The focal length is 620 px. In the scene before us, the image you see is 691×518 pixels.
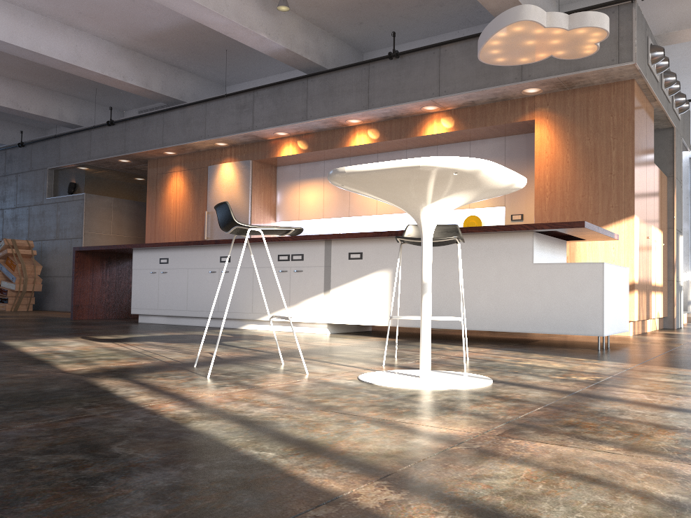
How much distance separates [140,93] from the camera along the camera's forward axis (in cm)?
986

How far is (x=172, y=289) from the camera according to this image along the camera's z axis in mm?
7375

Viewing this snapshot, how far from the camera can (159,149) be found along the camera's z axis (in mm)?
10344

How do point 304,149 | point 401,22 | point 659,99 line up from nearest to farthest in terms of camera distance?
point 659,99 → point 401,22 → point 304,149

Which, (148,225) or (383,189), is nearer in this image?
(383,189)

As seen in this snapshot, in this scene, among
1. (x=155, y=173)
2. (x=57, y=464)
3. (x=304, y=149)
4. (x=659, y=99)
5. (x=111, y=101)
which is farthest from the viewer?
(x=111, y=101)

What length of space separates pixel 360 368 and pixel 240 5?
544cm

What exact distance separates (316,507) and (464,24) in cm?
802

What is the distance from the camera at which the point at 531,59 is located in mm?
5872

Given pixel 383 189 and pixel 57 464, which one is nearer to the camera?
pixel 57 464

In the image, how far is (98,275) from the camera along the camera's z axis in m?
8.64

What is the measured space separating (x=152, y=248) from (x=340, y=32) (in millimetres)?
3845

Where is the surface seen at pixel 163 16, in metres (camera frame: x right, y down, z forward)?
(-2.37, -3.15, 8.25)

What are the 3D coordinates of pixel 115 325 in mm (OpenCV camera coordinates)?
(-2603, 753, 7165)

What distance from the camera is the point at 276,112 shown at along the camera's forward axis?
8774mm

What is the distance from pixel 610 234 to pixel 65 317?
7.38 m

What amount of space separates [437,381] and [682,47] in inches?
320

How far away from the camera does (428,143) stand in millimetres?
8338

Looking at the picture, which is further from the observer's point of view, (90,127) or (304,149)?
(90,127)

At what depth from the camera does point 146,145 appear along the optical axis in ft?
34.3

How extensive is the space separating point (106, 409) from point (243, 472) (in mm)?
909

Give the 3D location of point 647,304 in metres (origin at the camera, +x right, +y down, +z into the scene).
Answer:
(3.43, 0.51, 6.89)

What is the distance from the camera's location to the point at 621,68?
20.2ft
